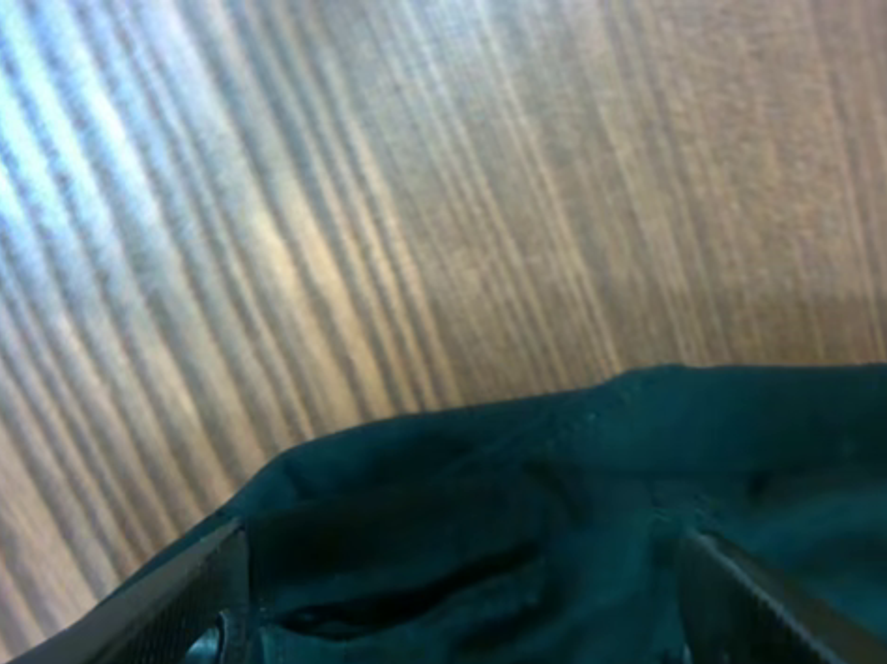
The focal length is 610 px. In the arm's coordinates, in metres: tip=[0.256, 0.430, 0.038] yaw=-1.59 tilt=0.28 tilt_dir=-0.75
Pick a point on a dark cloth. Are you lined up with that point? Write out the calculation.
Dark cloth: pixel (466, 532)
Going straight down, the gripper lands at: (445, 457)
Error right in the image ≈ 0.004 m
Error up in the image ≈ -0.015 m
Image right, in the arm's axes = (cos(yaw), sin(yaw)) = (cos(-1.59), sin(-1.59)) = (-0.019, -1.000)
Image up, in the arm's axes = (-sin(yaw), cos(yaw)) = (1.000, -0.019)
Move = error right × image right + error up × image up = 0.004 × (-0.019, -1.000) + (-0.015) × (1.000, -0.019) = (-0.015, -0.004) m
Target = tip + move = (0.256, 0.430) + (-0.015, -0.004) = (0.241, 0.426) m
Length of the move = √((-0.015)² + (-0.004)²) = 0.016 m
Lined up (within 0.02 m)? 0.016 < 0.02, so yes
